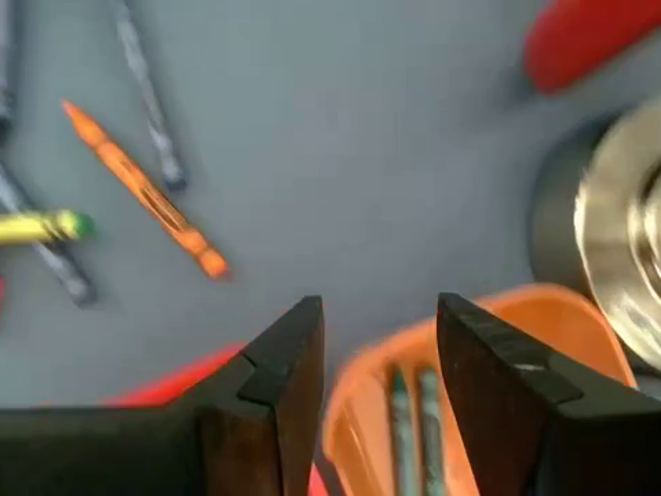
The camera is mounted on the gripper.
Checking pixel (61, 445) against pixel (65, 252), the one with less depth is pixel (61, 445).
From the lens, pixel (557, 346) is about 6.8 in away.
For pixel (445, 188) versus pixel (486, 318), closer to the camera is pixel (486, 318).
